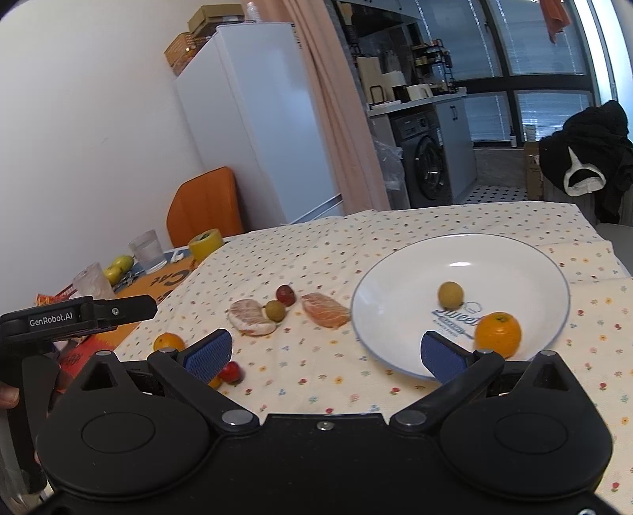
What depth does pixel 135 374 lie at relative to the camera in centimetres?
7.2

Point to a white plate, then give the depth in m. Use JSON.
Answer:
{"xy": [525, 253], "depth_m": 0.258}

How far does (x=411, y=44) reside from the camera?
7.153ft

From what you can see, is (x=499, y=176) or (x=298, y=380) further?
(x=499, y=176)

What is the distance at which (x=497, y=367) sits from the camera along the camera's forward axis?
0.241 feet

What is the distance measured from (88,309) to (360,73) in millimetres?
1736

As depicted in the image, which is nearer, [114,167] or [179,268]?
[179,268]

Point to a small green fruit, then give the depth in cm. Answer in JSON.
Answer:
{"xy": [450, 294], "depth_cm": 26.5}

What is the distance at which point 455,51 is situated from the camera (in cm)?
202.1

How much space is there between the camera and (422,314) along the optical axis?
28.1cm

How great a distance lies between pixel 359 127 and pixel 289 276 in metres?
1.040

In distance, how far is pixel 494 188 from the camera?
2.352 metres

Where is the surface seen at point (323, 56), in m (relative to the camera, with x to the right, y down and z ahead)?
(-0.010, -0.908, 1.073)

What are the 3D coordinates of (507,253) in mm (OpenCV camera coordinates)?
(198, -9, 278)

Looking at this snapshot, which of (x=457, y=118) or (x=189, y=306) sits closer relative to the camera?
(x=189, y=306)

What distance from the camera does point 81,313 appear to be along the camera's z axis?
14.3 centimetres

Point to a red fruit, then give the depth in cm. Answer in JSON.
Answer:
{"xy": [285, 294], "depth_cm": 37.1}

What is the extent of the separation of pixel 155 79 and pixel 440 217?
1496 millimetres

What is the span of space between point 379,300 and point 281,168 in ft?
3.030

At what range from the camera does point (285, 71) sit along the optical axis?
1022 millimetres
